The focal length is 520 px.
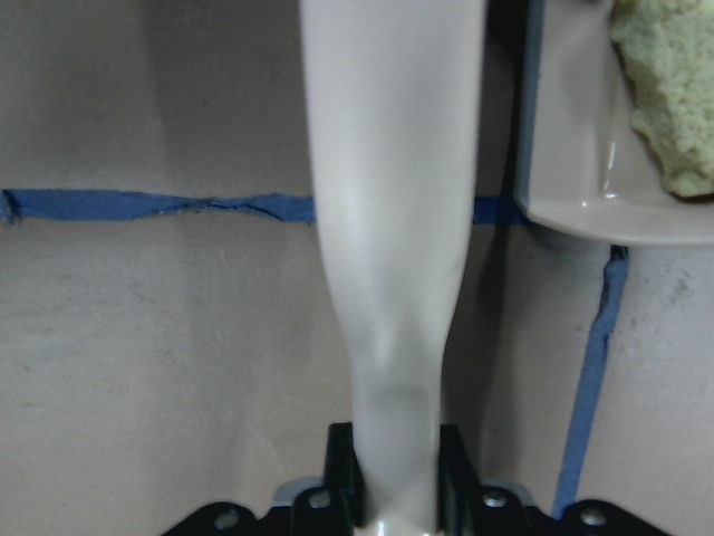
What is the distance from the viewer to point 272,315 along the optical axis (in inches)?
7.31

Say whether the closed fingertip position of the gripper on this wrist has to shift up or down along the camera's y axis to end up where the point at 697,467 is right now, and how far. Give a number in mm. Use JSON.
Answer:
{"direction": "down", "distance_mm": 31}

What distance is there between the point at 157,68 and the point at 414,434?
0.431ft

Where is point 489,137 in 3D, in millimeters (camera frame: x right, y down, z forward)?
(43, -44, 173)

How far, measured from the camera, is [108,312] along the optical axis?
0.585ft

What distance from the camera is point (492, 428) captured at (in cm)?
21.2

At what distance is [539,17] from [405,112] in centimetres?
5.8

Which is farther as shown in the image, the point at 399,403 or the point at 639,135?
the point at 639,135

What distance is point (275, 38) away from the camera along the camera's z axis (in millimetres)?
157

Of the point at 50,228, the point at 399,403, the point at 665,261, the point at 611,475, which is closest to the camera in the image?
the point at 399,403

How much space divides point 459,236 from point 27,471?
18.3cm

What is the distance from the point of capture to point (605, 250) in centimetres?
19.2

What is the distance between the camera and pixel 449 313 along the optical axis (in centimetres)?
15.4

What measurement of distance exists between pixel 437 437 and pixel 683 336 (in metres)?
0.126

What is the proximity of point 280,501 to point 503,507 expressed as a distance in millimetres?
114

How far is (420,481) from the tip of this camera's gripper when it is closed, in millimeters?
17

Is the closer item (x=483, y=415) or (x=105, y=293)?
(x=105, y=293)

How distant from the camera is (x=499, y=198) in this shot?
0.593ft

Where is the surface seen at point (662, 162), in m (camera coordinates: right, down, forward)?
(0.102, -0.036, 0.174)

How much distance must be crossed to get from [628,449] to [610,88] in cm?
15.1

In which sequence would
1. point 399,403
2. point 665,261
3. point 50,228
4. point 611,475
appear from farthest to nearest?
point 611,475, point 665,261, point 50,228, point 399,403

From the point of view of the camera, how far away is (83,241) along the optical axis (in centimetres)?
17.0

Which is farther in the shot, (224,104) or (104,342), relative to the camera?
(104,342)

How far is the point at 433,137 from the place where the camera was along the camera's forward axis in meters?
0.145

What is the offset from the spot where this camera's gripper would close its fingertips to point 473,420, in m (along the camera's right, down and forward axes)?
(0.034, 0.003, 0.049)

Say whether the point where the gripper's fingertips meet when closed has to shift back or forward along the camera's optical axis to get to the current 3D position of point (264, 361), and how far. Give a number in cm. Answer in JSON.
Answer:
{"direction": "forward", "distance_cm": 3.1}

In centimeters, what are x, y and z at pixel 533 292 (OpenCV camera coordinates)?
(6.5, 0.8, 19.4)
